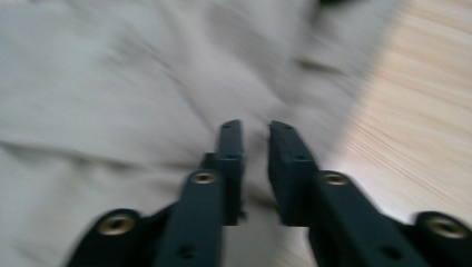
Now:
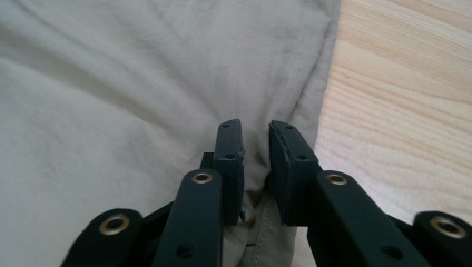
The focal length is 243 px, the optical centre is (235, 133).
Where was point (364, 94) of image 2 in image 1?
[390, 83]
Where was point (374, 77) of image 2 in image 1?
[399, 71]
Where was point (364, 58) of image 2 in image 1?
[390, 58]
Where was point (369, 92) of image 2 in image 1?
[394, 83]
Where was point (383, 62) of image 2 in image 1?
[407, 61]
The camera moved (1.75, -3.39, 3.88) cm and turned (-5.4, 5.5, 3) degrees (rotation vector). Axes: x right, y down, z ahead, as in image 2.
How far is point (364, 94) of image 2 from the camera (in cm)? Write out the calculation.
In image 1: (390, 83)
Lens distortion: small
With the camera's turn undone = (390, 83) rotated by (5.4, -5.5, -3) degrees = (359, 55)
Disparity in y = 55 - 94 = -39 px
Pixels from centre = 55 - 133 = -78 px
Depth = (focal length * move down - pixels from centre * move ahead) / disparity = (243 * (-3.39) - (-78) * 3.88) / (-39) = (-823.77 - (-302.64)) / (-39) = -521.13 / (-39) = 13.4 cm
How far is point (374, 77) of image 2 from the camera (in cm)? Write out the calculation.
In image 1: (399, 71)
Lens distortion: small
With the camera's turn undone = (399, 71) rotated by (5.4, -5.5, -3) degrees = (367, 42)
Disparity in y = 42 - 77 = -35 px
Pixels from centre = 42 - 133 = -91 px
Depth = (focal length * move down - pixels from centre * move ahead) / disparity = (243 * (-3.39) - (-91) * 3.88) / (-35) = (-823.77 - (-353.08)) / (-35) = -470.69 / (-35) = 13.4 cm
